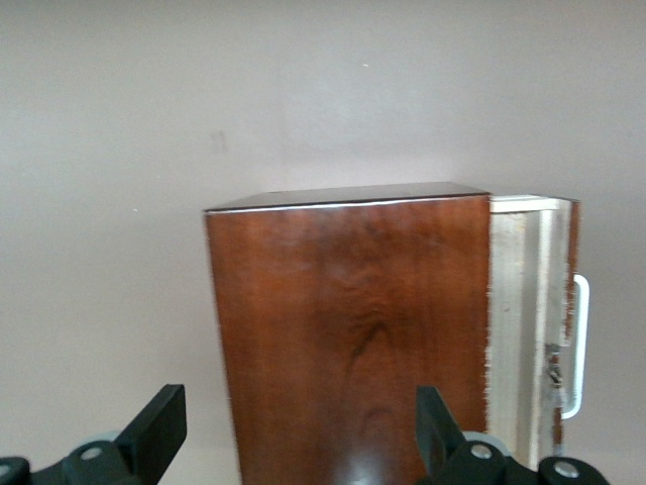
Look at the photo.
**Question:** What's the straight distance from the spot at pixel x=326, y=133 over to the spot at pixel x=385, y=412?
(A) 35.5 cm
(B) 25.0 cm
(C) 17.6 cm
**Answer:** (A) 35.5 cm

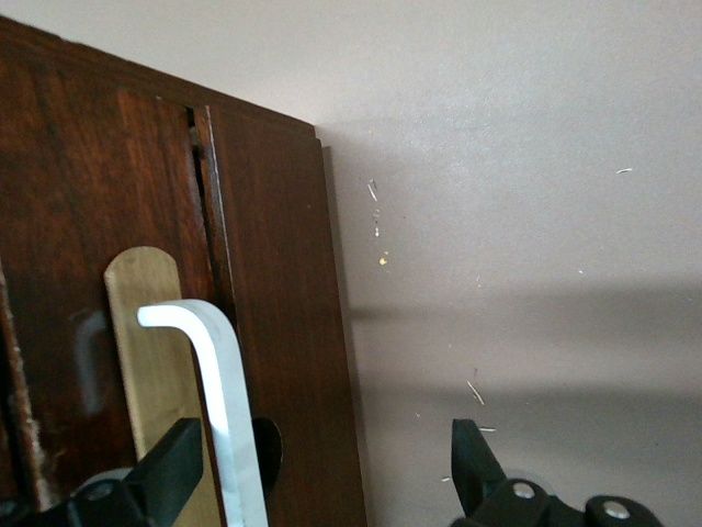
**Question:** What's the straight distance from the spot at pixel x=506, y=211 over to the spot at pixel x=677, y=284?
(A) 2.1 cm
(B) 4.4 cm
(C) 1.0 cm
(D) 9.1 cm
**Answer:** (D) 9.1 cm

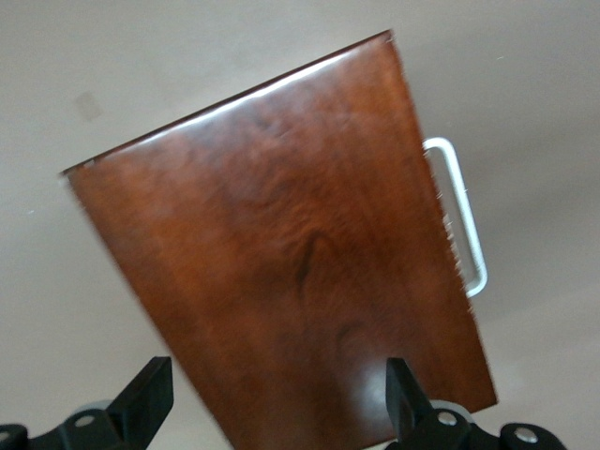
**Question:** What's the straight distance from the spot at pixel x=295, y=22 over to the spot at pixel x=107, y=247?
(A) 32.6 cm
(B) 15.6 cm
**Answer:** (A) 32.6 cm

